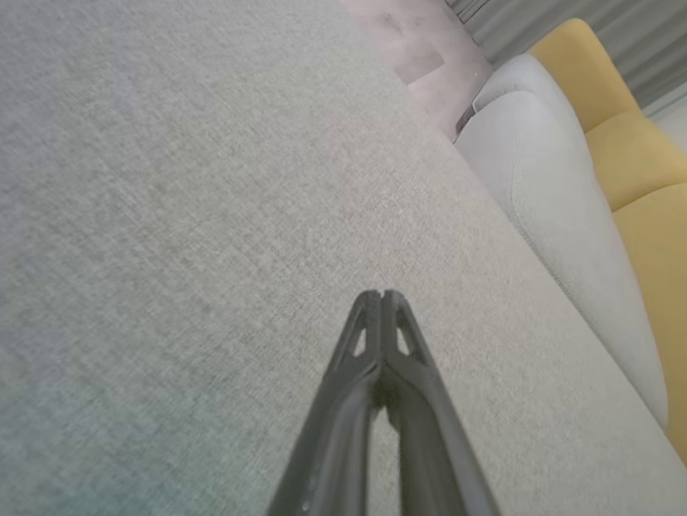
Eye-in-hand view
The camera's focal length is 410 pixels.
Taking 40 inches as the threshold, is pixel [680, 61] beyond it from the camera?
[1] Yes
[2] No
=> 1
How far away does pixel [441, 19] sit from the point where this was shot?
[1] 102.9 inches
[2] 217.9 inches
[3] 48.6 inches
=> 1
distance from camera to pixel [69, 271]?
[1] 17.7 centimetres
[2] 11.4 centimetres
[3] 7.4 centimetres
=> 2
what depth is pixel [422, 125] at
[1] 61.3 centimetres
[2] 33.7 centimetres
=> 2
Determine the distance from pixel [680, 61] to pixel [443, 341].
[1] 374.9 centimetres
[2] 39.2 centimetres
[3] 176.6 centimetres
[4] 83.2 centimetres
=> 1
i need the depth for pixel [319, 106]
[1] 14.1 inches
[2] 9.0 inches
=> 2
